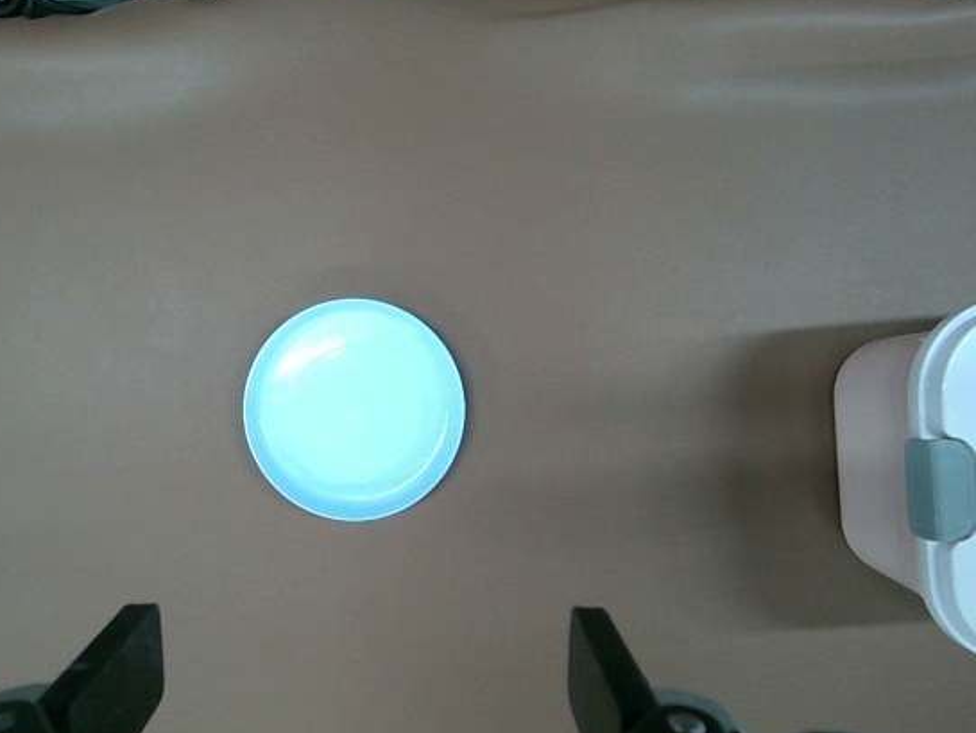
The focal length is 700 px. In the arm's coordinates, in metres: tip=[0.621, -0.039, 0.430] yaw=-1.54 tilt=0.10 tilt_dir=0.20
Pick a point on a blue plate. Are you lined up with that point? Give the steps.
Blue plate: at (355, 409)
Where the gripper would land: (406, 464)
Gap right in the image ≈ -0.043 m
Gap up in the image ≈ 0.047 m
Image right, in the arm's axes = (cos(yaw), sin(yaw)) = (cos(-1.54), sin(-1.54)) = (0.031, -1.000)
Image up, in the arm's axes = (-sin(yaw), cos(yaw)) = (1.000, 0.031)
Move = gap right × image right + gap up × image up = -0.043 × (0.031, -1.000) + 0.047 × (1.000, 0.031) = (0.046, 0.044) m
Goal = tip + move = (0.621, -0.039) + (0.046, 0.044) = (0.667, 0.005) m
Length of the move = √(0.046² + 0.044²) = 0.064 m
Lined up (within 0.02 m)? 0.064 ≥ 0.02, so no
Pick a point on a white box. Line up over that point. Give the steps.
White box: at (950, 484)
Where the gripper would land: (406, 464)
Gap right in the image ≈ 0.345 m
Gap up in the image ≈ -0.003 m
Image right, in the arm's axes = (cos(yaw), sin(yaw)) = (cos(-1.54), sin(-1.54)) = (0.031, -1.000)
Image up, in the arm's axes = (-sin(yaw), cos(yaw)) = (1.000, 0.031)
Move = gap right × image right + gap up × image up = 0.345 × (0.031, -1.000) + (-0.003) × (1.000, 0.031) = (0.008, -0.345) m
Goal = tip + move = (0.621, -0.039) + (0.008, -0.345) = (0.629, -0.384) m
Length of the move = √(0.008² + (-0.345)²) = 0.345 m
Lined up before moving (within 0.02 m)? 0.345 ≥ 0.02, so no
